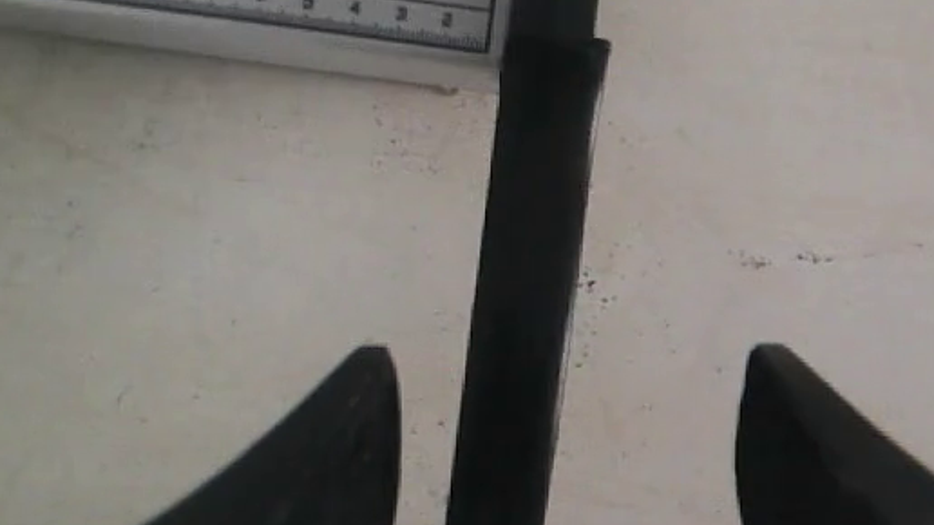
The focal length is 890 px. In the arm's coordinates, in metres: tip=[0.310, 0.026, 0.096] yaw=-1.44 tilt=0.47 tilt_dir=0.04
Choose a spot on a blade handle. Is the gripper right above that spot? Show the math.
Blade handle: at (527, 319)
Going straight down, the gripper lands at: (572, 407)
Error right in the picture ≈ -0.006 m
Error up in the picture ≈ 0.013 m
Picture right, in the arm's axes = (cos(yaw), sin(yaw)) = (cos(-1.44), sin(-1.44)) = (0.130, -0.991)
Picture up, in the arm's axes = (-sin(yaw), cos(yaw)) = (0.991, 0.130)
Move = error right × picture right + error up × picture up = -0.006 × (0.130, -0.991) + 0.013 × (0.991, 0.130) = (0.012, 0.008) m
New position = tip + move = (0.310, 0.026) + (0.012, 0.008) = (0.322, 0.034) m
Length of the move = √(0.012² + 0.008²) = 0.014 m
Lined up (within 0.02 m)? 0.014 < 0.02, so yes
